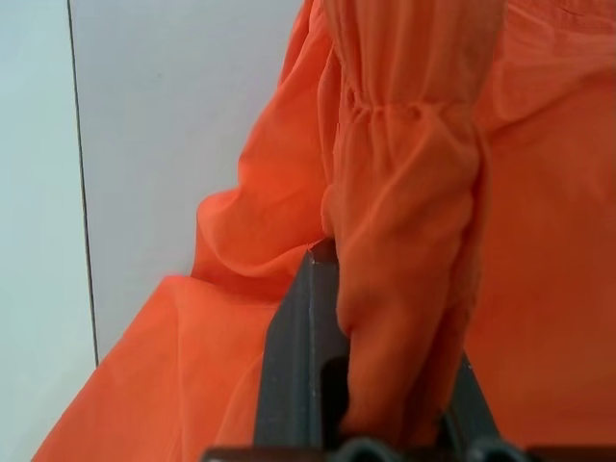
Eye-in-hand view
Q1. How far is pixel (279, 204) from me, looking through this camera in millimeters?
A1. Maybe 114 mm.

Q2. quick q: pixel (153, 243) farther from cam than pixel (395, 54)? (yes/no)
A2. Yes

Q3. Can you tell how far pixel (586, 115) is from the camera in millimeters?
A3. Estimated at 169 mm.

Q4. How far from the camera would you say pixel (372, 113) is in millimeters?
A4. Around 64 mm.

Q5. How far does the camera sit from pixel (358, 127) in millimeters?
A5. Maybe 66 mm.

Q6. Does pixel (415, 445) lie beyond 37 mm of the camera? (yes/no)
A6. Yes

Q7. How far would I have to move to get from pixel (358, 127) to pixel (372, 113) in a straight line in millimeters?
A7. ~3 mm

